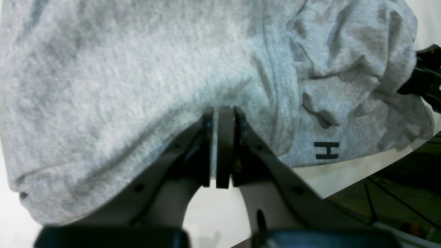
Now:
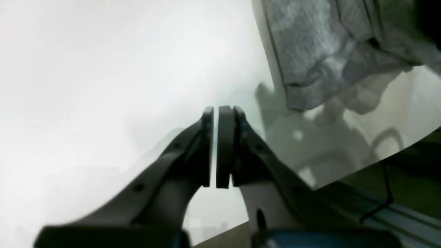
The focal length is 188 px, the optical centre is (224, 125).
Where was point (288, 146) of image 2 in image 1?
hidden
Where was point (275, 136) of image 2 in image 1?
hidden
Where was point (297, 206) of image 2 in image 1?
on the gripper
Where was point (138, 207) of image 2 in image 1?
on the gripper
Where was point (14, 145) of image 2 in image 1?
out of view
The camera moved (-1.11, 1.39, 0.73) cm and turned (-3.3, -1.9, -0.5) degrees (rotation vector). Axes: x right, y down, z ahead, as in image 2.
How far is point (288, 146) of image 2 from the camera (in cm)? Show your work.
In image 1: hidden, so can't triangulate
Estimated depth ≈ 18.6 cm
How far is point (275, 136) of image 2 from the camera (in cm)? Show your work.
In image 1: hidden, so can't triangulate
Estimated depth ≈ 18.0 cm
